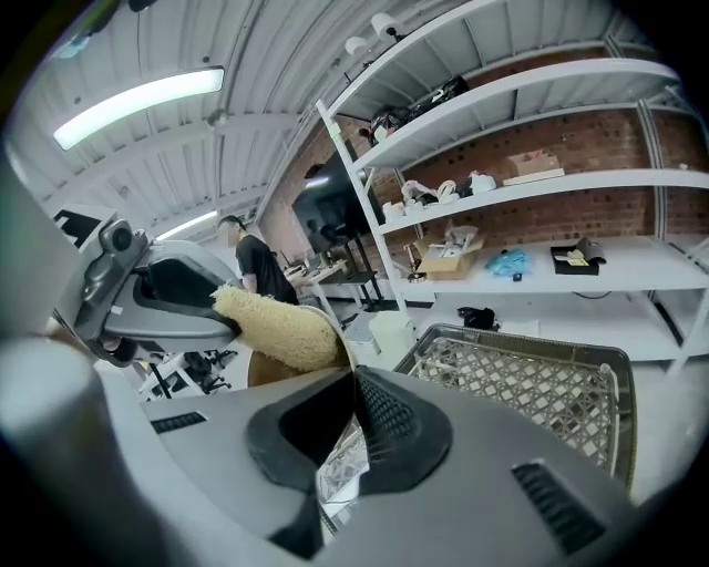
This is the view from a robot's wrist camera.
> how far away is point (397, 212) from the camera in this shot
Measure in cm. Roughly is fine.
I'd say 90 cm.
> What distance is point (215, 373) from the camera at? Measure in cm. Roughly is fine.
It's 201 cm away.
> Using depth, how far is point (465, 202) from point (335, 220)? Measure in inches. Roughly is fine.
approx 45 in
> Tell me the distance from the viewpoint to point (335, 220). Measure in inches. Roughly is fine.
Looks like 58 in.
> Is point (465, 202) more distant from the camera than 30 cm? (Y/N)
Y.
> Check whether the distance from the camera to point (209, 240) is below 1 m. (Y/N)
N.
